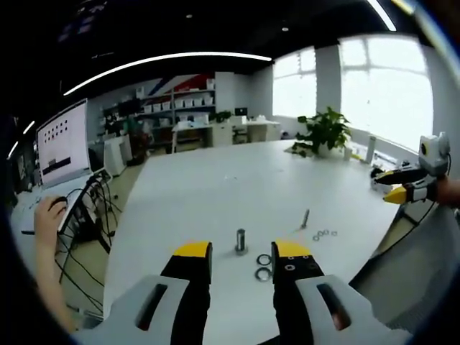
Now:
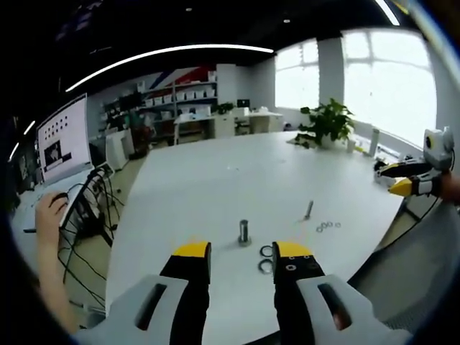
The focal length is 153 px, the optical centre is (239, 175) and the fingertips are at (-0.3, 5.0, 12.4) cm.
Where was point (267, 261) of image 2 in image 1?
[264, 269]
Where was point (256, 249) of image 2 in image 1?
[253, 258]
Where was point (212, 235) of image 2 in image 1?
[211, 238]
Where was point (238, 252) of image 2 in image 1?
[235, 261]
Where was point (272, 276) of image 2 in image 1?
[270, 279]
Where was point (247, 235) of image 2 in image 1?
[244, 244]
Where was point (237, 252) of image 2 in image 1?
[234, 260]
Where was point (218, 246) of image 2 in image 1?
[216, 253]
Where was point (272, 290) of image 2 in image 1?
[271, 290]
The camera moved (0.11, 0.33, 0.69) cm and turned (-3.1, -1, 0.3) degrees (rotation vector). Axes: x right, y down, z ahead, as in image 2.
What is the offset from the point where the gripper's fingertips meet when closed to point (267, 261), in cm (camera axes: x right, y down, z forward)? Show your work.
In image 1: (264, 269)
Lens distortion: too large to triangulate
Depth by eye ≈ 28.3 cm
Right of the camera ≈ 5.9 cm
Down from the camera ≈ 18.3 cm
From the fingertips = (right, down, depth) - fingertips = (5.9, 18.3, 28.3) - (-0.3, 5.0, 12.4) = (6.2, 13.3, 15.9) cm
Between the fingers? no
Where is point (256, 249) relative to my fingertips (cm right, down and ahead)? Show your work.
In image 1: (253, 258)
Lens distortion: too large to triangulate
Depth by eye ≈ 31.4 cm
Right of the camera ≈ 3.7 cm
Down from the camera ≈ 16.8 cm
From the fingertips = (right, down, depth) - fingertips = (3.7, 16.8, 31.4) - (-0.3, 5.0, 12.4) = (4.0, 11.8, 19.0) cm
Between the fingers? no
